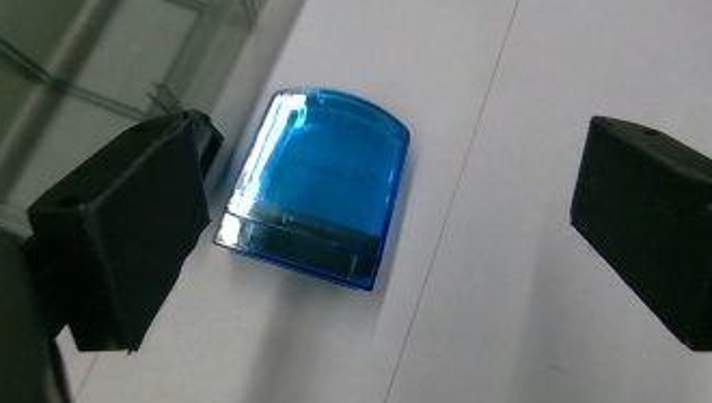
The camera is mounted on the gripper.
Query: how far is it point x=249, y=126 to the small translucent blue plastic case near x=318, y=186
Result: 1.6 in.
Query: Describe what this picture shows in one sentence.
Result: A shiny, see-through blue plastic object lies on a white surface between two black gripper jaws, with something glassy and greenish in the upper left corner.
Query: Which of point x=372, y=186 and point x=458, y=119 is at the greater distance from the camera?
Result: Point x=458, y=119.
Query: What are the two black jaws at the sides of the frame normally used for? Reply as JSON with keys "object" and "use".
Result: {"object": "gripper jaws", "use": "grasping and holding objects"}
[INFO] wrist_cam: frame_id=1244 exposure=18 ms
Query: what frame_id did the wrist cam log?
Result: The logged frame_id is 1244.
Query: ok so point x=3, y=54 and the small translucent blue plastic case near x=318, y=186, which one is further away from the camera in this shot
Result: Point x=3, y=54.
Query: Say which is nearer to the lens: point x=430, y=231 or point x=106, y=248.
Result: Point x=106, y=248.
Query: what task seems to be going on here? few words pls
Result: Picking up a small blue object
